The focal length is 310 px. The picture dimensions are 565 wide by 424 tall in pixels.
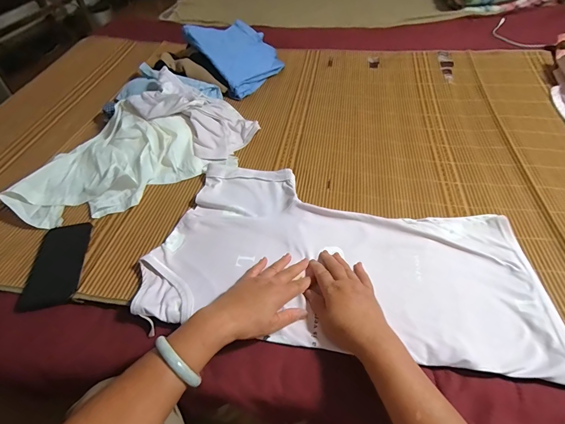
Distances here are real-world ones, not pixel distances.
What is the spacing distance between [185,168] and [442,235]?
1.734 ft

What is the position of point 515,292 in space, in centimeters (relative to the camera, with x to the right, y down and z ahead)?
(35.4, 12.3, 46.9)

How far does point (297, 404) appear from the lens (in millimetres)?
401

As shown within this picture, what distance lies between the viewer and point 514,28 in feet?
3.690

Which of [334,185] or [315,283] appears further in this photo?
[334,185]

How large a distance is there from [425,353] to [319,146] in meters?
0.483

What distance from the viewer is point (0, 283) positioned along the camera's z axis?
508 millimetres

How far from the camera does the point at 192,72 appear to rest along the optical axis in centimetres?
86.3

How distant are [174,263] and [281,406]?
0.887ft

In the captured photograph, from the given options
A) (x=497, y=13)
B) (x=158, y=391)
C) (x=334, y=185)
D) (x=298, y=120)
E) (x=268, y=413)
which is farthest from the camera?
(x=497, y=13)

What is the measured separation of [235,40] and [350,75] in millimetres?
377

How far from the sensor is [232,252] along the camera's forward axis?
533 mm

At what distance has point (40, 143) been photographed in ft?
2.497

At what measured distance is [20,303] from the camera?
0.479 meters

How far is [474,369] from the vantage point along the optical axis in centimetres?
39.8

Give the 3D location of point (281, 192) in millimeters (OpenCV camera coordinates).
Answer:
(-2, -38, 624)

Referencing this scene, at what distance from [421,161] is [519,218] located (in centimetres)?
21.8

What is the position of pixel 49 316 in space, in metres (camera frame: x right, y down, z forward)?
(-0.358, 0.160, 0.475)

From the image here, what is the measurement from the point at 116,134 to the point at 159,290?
39.0 centimetres

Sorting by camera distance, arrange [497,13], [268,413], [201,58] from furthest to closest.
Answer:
[497,13] → [201,58] → [268,413]

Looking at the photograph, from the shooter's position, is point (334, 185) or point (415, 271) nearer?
point (415, 271)

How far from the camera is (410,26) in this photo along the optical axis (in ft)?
4.035

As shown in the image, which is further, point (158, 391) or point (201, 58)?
point (201, 58)
